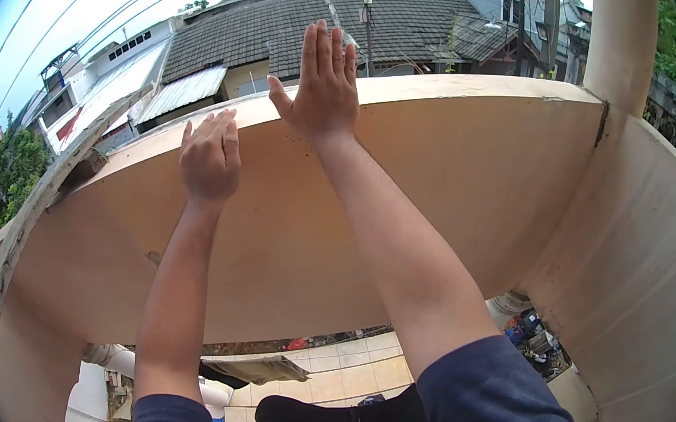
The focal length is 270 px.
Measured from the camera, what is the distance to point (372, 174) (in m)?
0.290

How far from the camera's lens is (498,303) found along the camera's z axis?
1208mm

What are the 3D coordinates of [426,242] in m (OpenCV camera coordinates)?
(0.080, 0.029, 0.230)

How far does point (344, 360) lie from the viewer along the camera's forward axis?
3146mm

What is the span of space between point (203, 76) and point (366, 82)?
1247.1 centimetres

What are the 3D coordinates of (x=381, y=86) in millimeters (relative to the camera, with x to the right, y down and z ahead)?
(75, -221, 427)

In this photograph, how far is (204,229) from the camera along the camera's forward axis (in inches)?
12.63

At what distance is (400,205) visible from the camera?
26.4cm

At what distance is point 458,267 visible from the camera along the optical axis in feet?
0.708

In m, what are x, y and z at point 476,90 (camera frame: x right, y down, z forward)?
(0.252, -0.220, 0.398)

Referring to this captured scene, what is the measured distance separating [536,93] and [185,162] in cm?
65.4

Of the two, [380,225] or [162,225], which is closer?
[380,225]

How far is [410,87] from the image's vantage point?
0.417 m

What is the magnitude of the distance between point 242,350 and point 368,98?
13.597ft

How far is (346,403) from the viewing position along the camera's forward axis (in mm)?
2377

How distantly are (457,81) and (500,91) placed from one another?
9.0 cm

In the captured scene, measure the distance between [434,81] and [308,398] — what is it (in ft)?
12.097

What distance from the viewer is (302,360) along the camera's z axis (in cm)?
333.1

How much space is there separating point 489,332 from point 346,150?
25.1 centimetres
